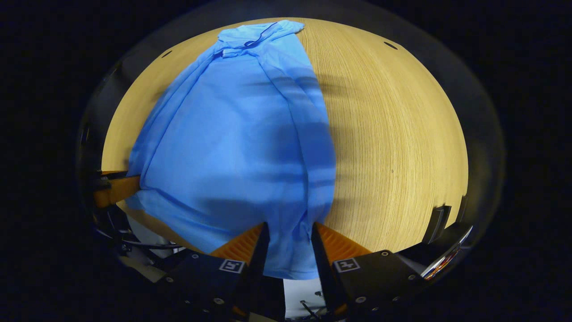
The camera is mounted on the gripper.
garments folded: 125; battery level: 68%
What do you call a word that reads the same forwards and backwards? A palindrome
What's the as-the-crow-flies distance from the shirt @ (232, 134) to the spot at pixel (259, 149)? about 3.6 centimetres
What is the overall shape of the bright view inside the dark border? Roughly oval
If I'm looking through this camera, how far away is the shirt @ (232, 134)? about 13.9 centimetres
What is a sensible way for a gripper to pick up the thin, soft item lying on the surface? Pinch an edge and lift gently
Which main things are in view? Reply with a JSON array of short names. ["blue cloth", "wooden table", "gripper fingers"]
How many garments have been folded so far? 125 garments
